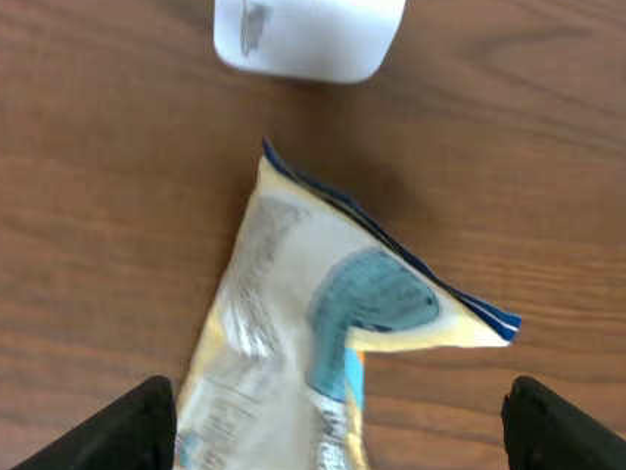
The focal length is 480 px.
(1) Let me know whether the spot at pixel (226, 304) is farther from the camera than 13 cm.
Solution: Yes.
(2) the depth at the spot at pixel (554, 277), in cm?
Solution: 27.3 cm.
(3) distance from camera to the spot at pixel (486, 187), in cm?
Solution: 27.6 cm.
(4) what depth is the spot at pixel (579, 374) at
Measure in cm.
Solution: 26.3 cm.
